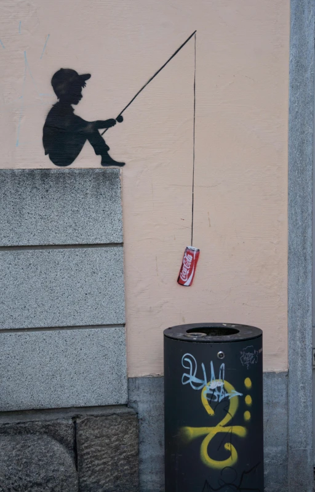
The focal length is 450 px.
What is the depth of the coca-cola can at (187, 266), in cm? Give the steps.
Edges: (193, 247), (184, 286)
True size ≈ 28.4 cm
Size in the image = √((193 − 184)² + (286 − 247)²) = 40 px
Distance from the camera = focal length × true size / size in the image = 450 × 28.4 / 40 = 319.5 cm
